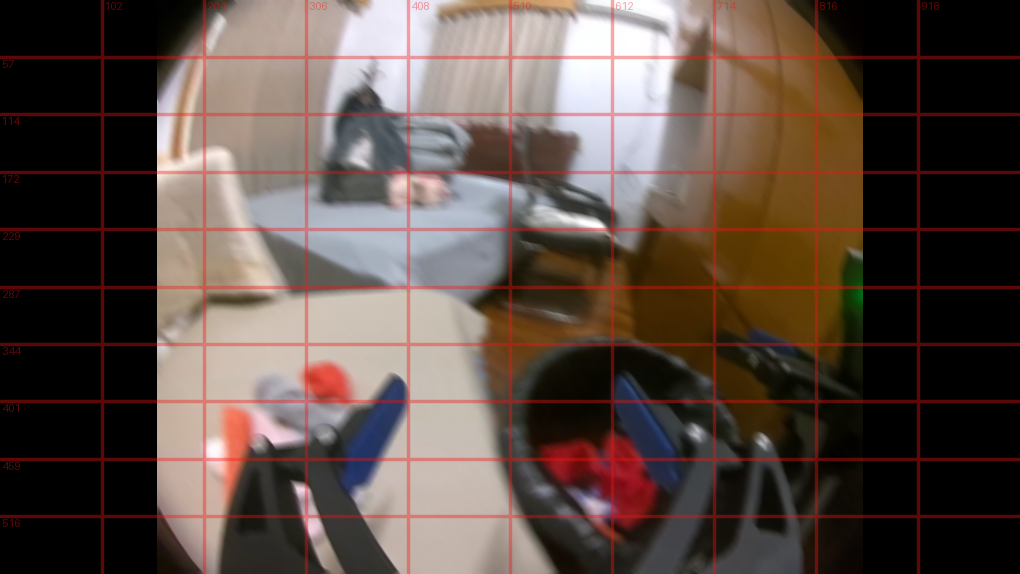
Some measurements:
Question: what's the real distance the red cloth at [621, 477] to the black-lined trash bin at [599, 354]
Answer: Roughly 19.9 cm

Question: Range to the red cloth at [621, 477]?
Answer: Roughly 31.4 cm

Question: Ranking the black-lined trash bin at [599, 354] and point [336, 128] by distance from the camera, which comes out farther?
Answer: Point [336, 128]

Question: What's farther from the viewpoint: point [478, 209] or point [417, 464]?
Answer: Point [478, 209]

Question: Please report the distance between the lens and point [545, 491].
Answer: Roughly 19.0 cm

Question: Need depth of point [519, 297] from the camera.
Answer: Roughly 148.6 cm

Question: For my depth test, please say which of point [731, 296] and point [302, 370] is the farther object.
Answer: Point [731, 296]

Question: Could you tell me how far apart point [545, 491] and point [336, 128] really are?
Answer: Roughly 309.6 cm

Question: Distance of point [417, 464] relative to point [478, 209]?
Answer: Roughly 123.3 cm

